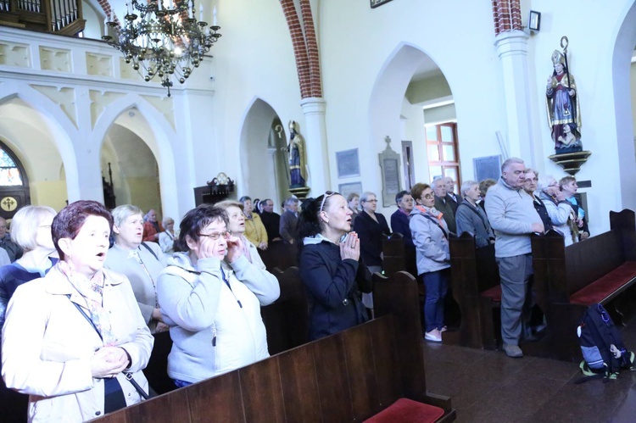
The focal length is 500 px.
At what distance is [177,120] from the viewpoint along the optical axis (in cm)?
1106

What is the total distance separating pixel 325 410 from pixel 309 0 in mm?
8636

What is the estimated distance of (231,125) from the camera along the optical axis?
11336 mm

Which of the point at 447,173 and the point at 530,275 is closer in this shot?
the point at 530,275

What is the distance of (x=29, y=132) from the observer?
1300 cm

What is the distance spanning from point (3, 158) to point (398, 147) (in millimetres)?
10397

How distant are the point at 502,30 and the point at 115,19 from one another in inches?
218

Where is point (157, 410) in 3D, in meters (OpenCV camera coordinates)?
(-0.51, 0.63, 1.57)

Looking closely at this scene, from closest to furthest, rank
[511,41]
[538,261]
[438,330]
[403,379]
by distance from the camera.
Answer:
[403,379], [538,261], [438,330], [511,41]

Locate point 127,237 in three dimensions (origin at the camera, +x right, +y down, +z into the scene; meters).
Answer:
(-1.11, 0.15, 2.88)

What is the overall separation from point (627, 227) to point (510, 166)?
2376 mm

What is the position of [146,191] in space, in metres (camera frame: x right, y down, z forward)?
(-4.94, -0.59, 14.26)

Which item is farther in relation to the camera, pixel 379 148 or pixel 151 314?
pixel 379 148

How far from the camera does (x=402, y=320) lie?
2.52 meters

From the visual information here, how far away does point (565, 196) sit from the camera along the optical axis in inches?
199

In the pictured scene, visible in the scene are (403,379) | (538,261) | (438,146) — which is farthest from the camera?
(438,146)

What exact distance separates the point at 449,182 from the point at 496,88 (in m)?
2.16

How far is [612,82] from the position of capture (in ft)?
20.5

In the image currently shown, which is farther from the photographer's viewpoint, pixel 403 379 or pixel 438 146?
pixel 438 146

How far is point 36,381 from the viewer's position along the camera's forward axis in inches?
57.6

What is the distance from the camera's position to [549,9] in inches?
263

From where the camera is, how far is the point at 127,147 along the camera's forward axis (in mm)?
13961

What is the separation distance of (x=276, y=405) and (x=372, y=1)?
26.6 ft
